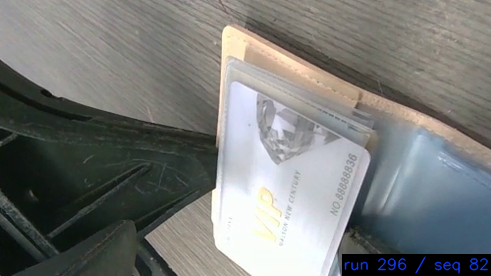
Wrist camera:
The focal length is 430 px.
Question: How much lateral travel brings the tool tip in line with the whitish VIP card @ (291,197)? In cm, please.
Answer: right: 2.0

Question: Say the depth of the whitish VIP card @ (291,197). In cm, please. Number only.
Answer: 14.8

